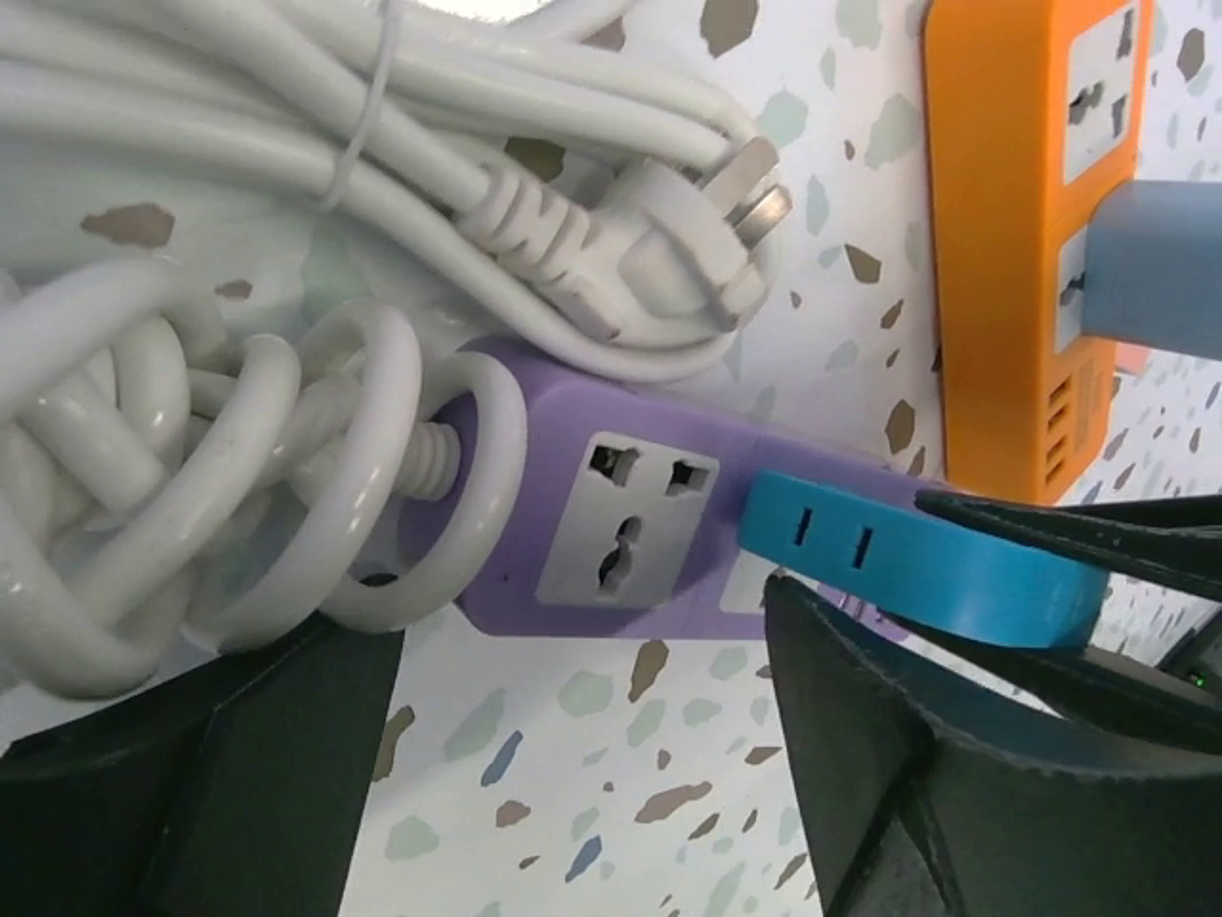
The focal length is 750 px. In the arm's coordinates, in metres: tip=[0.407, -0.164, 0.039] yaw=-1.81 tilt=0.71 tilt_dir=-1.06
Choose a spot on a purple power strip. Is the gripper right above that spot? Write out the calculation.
Purple power strip: at (611, 516)
Going straight down, the gripper lands at: (582, 587)
Offset right in the image: about 0.000 m
Offset up in the image: about 0.020 m
Image right, in the arm's axes = (cos(yaw), sin(yaw)) = (cos(-1.81), sin(-1.81)) = (-0.237, -0.972)
Image up, in the arm's axes = (-sin(yaw), cos(yaw)) = (0.972, -0.237)
Move = offset right * image right + offset up * image up = 0.000 * (-0.237, -0.972) + 0.020 * (0.972, -0.237) = (0.019, -0.005) m
New position = tip + move = (0.407, -0.164) + (0.019, -0.005) = (0.426, -0.169) m
Distance to move = sqrt(0.019^2 + (-0.005)^2) = 0.01965 m
Lined up (within 0.02 m)? 0.01965 < 0.02, so yes
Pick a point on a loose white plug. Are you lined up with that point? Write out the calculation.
Loose white plug: at (692, 226)
Going straight down, the gripper lands at: (582, 587)
Offset right in the image: about 0.014 m
Offset up in the image: about 0.069 m
Image right, in the arm's axes = (cos(yaw), sin(yaw)) = (cos(-1.81), sin(-1.81)) = (-0.237, -0.972)
Image up, in the arm's axes = (-sin(yaw), cos(yaw)) = (0.972, -0.237)
Move = offset right * image right + offset up * image up = 0.014 * (-0.237, -0.972) + 0.069 * (0.972, -0.237) = (0.064, -0.030) m
New position = tip + move = (0.407, -0.164) + (0.064, -0.030) = (0.471, -0.194) m
Distance to move = sqrt(0.064^2 + (-0.030)^2) = 0.071 m
Lined up (within 0.02 m)? 0.071 >= 0.02, so no
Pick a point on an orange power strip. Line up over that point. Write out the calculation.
Orange power strip: at (1020, 249)
Going straight down, the gripper lands at: (582, 587)
Offset right in the image: about 0.132 m
Offset up in the image: about 0.060 m
Image right, in the arm's axes = (cos(yaw), sin(yaw)) = (cos(-1.81), sin(-1.81)) = (-0.237, -0.972)
Image up, in the arm's axes = (-sin(yaw), cos(yaw)) = (0.972, -0.237)
Move = offset right * image right + offset up * image up = 0.132 * (-0.237, -0.972) + 0.060 * (0.972, -0.237) = (0.027, -0.143) m
New position = tip + move = (0.407, -0.164) + (0.027, -0.143) = (0.434, -0.307) m
Distance to move = sqrt(0.027^2 + (-0.143)^2) = 0.146 m
Lined up already (within 0.02 m)? 0.146 >= 0.02, so no
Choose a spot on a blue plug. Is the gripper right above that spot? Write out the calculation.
Blue plug: at (898, 564)
Going straight down, the gripper lands at: (582, 587)
Offset right in the image: about 0.034 m
Offset up in the image: about 0.018 m
Image right, in the arm's axes = (cos(yaw), sin(yaw)) = (cos(-1.81), sin(-1.81)) = (-0.237, -0.972)
Image up, in the arm's axes = (-sin(yaw), cos(yaw)) = (0.972, -0.237)
Move = offset right * image right + offset up * image up = 0.034 * (-0.237, -0.972) + 0.018 * (0.972, -0.237) = (0.009, -0.037) m
New position = tip + move = (0.407, -0.164) + (0.009, -0.037) = (0.416, -0.201) m
Distance to move = sqrt(0.009^2 + (-0.037)^2) = 0.038 m
Lined up (within 0.02 m)? 0.038 >= 0.02, so no
